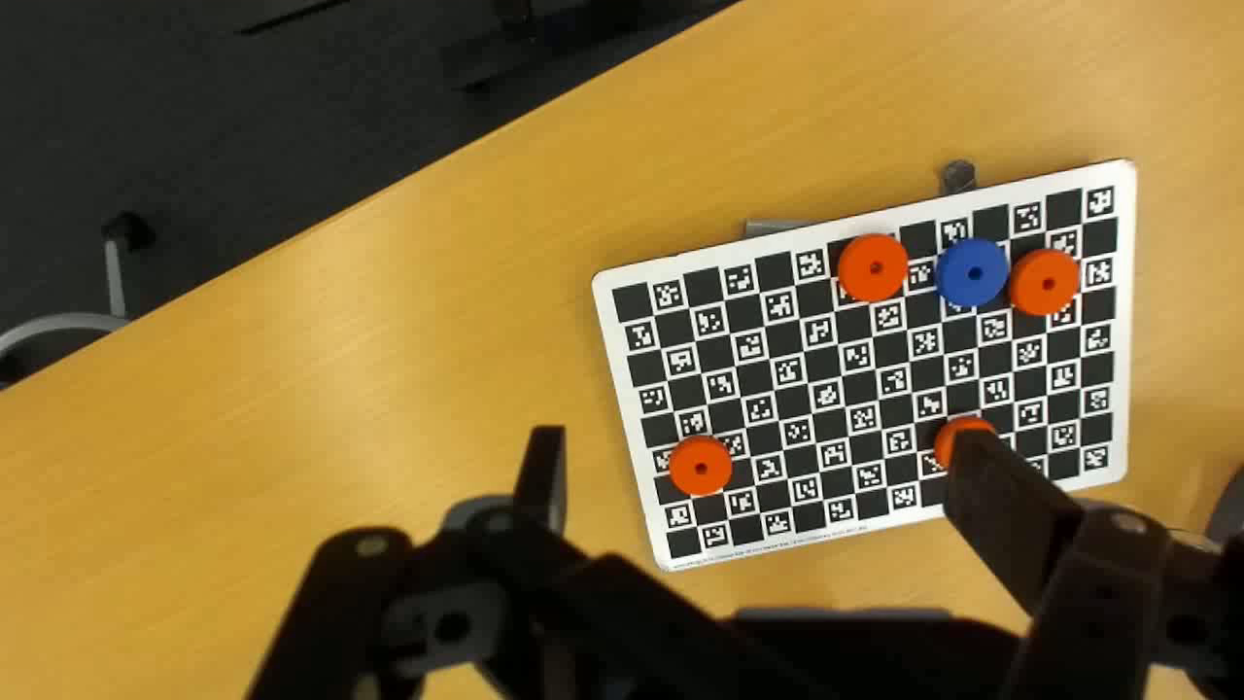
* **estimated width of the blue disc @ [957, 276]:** 1.5 inches
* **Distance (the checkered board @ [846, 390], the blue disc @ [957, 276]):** 3.4 inches
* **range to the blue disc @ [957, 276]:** 15.2 inches
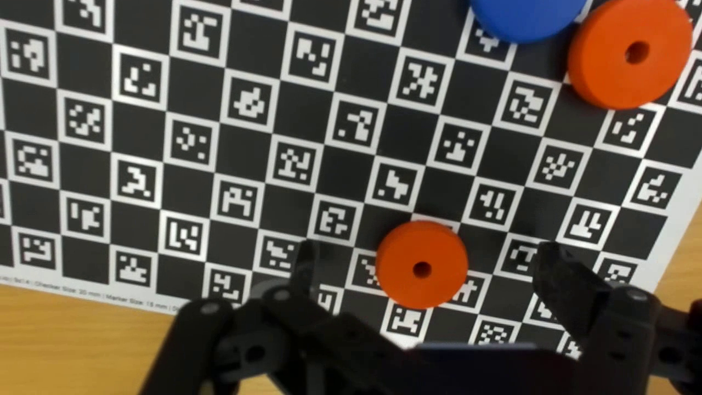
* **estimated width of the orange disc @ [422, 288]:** 1.4 inches
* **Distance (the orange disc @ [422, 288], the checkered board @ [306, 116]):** 3.2 inches
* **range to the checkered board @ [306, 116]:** 5.9 inches
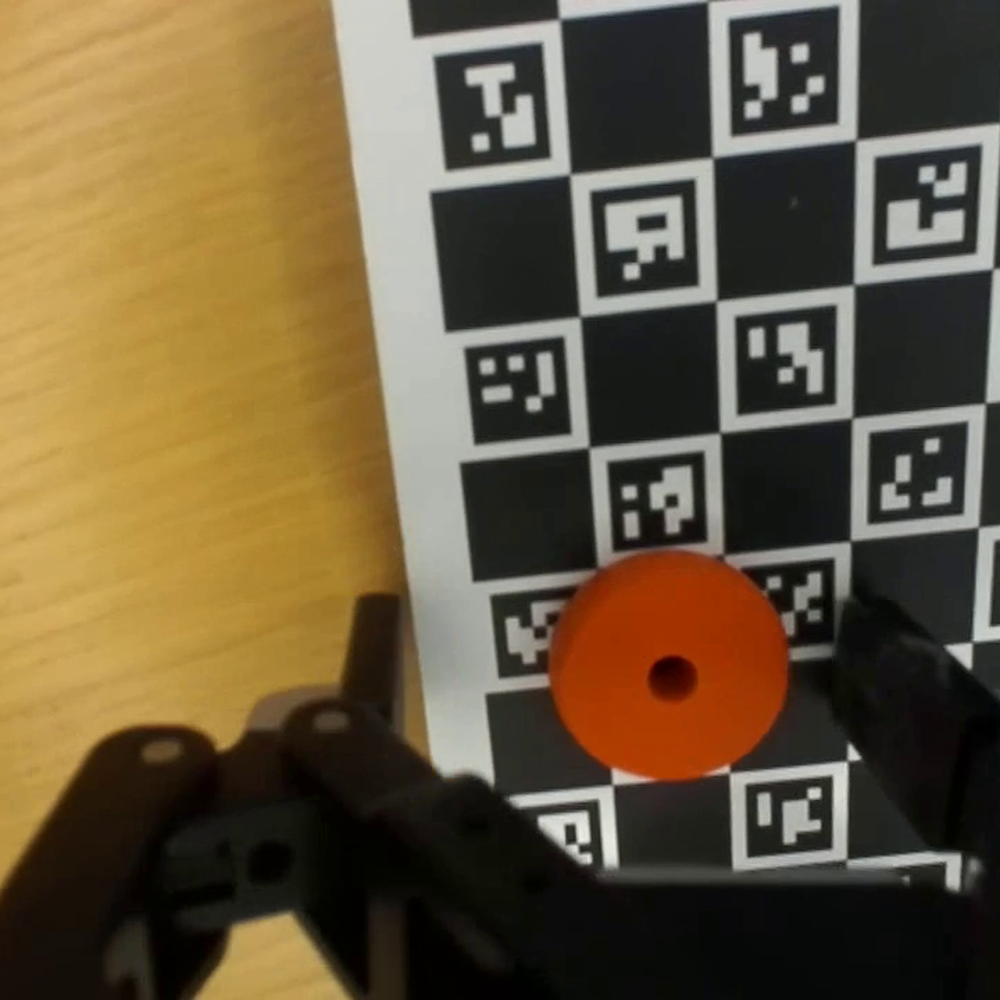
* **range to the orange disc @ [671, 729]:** 6.3 inches
